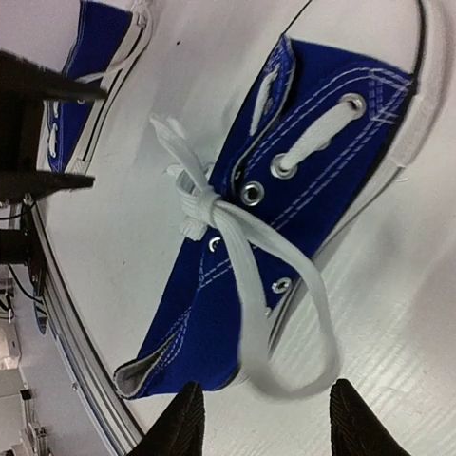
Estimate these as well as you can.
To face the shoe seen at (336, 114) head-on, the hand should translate 2.2 centimeters right and 7.5 centimeters up.
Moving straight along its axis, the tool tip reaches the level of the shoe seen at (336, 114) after 5.5 centimeters.
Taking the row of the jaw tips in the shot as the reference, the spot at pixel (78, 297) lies above it.
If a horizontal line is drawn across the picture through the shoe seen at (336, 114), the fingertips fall below it.
